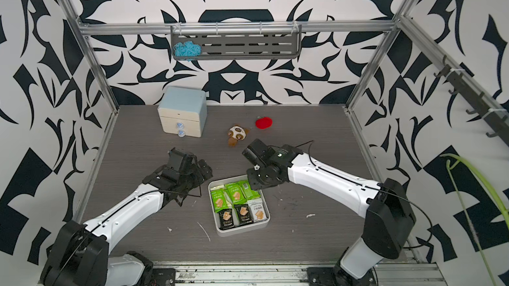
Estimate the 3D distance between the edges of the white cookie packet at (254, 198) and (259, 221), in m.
0.082
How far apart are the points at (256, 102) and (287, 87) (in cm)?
16.4
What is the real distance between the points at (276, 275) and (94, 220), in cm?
57.9
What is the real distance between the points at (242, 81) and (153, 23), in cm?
45.1
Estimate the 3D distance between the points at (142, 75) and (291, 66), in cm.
66.9
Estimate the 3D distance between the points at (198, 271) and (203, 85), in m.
0.772
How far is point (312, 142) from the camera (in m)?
1.091
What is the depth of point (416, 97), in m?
0.858
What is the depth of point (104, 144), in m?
1.139
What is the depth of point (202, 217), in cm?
88.6
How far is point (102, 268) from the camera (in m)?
0.429
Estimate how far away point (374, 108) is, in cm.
106.6
